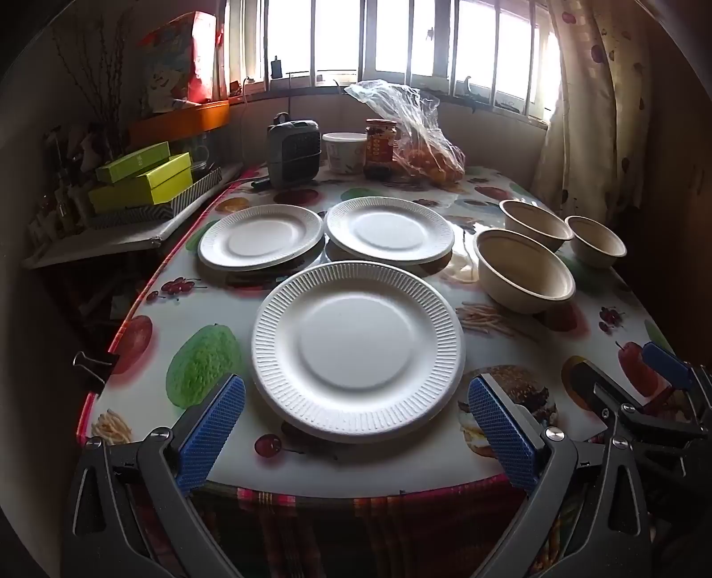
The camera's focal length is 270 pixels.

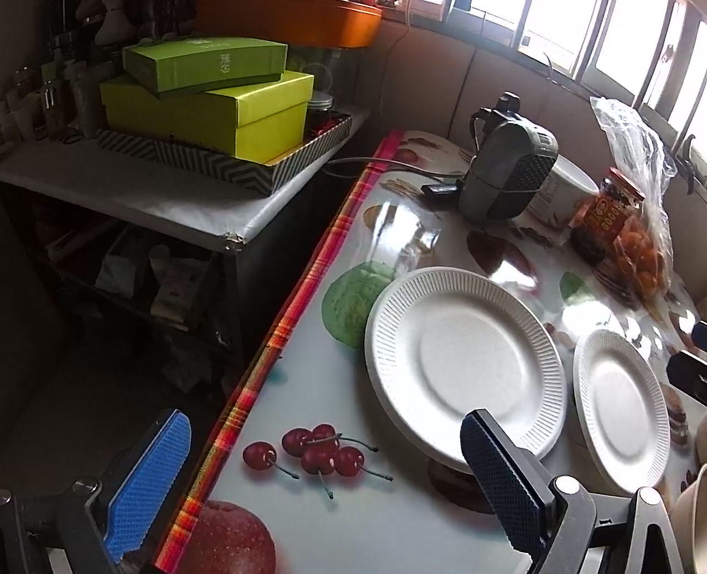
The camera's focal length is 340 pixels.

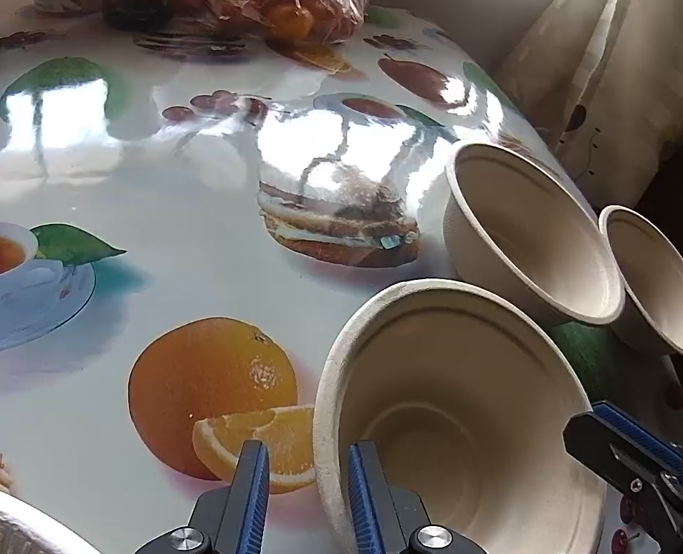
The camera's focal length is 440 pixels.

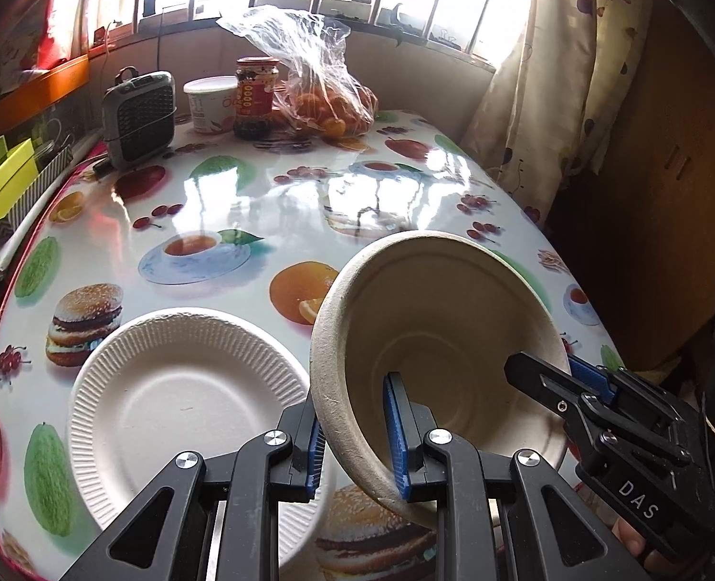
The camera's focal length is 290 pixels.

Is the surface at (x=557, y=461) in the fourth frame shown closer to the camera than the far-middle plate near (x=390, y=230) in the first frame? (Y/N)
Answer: Y
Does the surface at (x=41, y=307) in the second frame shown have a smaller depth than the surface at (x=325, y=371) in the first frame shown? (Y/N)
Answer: N
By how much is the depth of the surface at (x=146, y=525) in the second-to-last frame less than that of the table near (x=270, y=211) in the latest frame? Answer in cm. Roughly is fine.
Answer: 18cm
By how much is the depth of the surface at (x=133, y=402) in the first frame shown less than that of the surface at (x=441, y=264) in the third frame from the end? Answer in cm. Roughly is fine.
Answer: 15cm
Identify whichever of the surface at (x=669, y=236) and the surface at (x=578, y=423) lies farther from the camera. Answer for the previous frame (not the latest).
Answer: The surface at (x=669, y=236)
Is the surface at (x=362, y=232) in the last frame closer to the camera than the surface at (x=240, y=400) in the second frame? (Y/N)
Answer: N
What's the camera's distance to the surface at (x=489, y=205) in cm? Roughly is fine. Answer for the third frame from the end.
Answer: 35cm
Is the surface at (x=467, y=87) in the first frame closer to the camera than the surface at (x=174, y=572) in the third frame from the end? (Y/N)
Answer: N
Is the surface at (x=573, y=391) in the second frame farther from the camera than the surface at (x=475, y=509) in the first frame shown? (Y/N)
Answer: Y
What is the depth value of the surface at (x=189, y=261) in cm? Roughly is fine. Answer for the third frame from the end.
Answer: 52cm
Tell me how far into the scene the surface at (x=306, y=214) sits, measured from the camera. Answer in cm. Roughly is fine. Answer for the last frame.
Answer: 30cm
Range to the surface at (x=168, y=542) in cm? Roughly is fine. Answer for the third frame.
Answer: 7cm
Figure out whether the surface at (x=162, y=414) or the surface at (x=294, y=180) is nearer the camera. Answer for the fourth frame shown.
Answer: The surface at (x=162, y=414)
